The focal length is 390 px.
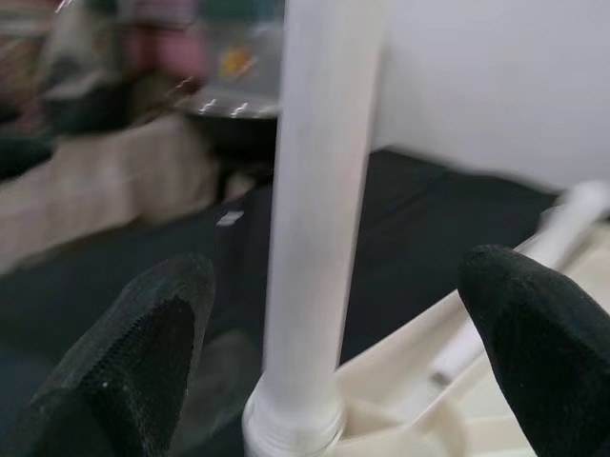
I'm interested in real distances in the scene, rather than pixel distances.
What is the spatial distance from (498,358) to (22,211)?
39.44 inches

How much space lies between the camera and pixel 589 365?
6.1 cm

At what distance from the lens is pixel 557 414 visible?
0.219 ft

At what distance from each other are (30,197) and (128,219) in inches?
8.42

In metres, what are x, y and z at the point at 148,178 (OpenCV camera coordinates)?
(-0.416, -0.121, 1.005)

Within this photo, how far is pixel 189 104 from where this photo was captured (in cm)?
89.8

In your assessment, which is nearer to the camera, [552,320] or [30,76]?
[552,320]

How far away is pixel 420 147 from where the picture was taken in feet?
2.89

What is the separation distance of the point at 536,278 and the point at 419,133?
2.812ft

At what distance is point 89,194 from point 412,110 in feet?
2.56

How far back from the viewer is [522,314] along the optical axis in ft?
0.24

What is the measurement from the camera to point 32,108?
872 millimetres

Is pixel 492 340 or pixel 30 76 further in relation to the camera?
pixel 30 76

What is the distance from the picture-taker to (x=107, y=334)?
0.212ft

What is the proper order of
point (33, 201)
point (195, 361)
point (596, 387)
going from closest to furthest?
point (596, 387) → point (195, 361) → point (33, 201)

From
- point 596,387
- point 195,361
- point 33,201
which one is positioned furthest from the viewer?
point 33,201

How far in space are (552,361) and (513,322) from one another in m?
0.01

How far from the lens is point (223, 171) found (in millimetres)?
864

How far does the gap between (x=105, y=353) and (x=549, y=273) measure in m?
0.08

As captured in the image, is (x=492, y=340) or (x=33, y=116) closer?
(x=492, y=340)

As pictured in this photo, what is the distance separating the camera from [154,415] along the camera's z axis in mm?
68

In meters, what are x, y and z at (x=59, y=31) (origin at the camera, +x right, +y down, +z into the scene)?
(-0.568, -0.444, 0.874)

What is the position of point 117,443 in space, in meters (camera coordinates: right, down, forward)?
(-0.030, 0.035, 0.061)
